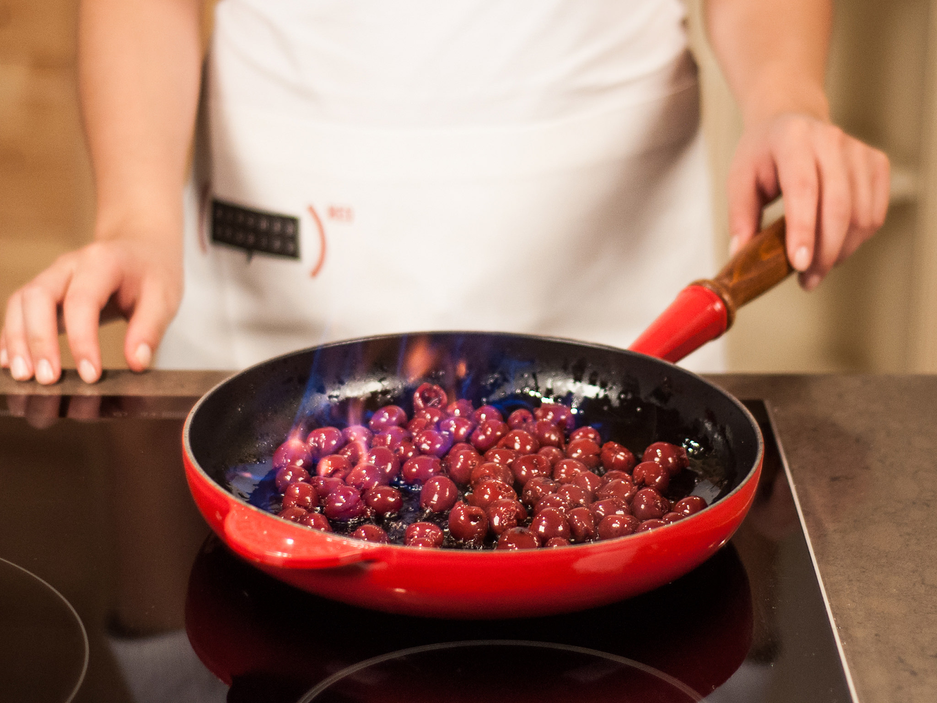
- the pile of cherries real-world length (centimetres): 20.0
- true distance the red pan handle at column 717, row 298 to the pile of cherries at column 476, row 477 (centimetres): 16.6
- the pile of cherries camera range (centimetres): 63.7
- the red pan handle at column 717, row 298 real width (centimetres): 2.6
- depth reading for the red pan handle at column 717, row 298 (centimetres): 70.5
